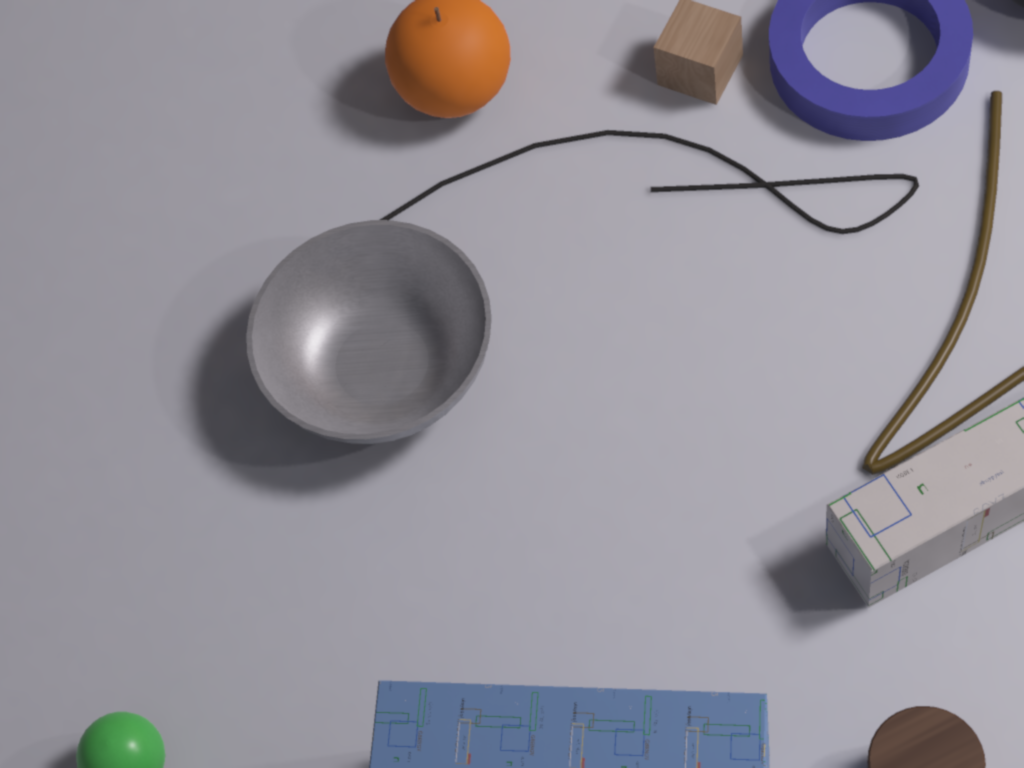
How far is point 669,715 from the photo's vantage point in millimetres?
942

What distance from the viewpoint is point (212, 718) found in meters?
1.07

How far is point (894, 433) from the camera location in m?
1.09

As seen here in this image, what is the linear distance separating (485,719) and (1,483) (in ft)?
1.11

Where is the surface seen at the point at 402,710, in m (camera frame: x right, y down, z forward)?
(-0.049, 0.146, 0.958)

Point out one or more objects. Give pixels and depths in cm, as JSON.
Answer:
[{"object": "cube", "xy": [698, 50], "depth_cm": 117.2}, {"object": "bowl", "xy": [369, 331], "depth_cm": 115.5}]

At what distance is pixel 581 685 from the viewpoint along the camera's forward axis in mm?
1055

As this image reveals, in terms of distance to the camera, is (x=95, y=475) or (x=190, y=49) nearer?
(x=95, y=475)

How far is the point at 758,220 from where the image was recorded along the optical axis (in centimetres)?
116.2

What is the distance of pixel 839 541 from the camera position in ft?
3.42

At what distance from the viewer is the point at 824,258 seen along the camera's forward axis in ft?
3.76

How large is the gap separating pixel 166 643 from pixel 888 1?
53.7cm

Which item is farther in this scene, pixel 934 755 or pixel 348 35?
pixel 348 35

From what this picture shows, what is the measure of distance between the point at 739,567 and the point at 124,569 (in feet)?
1.04

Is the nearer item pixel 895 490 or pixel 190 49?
pixel 895 490

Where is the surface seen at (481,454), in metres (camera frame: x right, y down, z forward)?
(-0.016, 0.037, 1.118)

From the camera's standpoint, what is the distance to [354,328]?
3.795 feet

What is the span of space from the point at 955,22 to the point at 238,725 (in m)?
0.54
